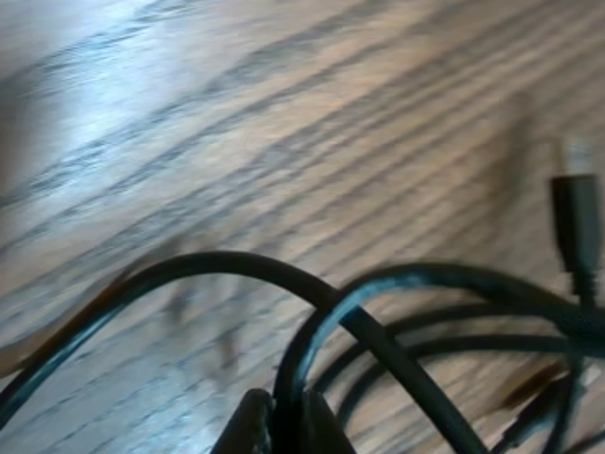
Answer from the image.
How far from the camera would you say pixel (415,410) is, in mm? 172
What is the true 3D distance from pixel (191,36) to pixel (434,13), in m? 0.068
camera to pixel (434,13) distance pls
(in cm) 14.2
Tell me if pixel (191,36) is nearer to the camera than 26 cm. Yes
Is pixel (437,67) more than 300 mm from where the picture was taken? No
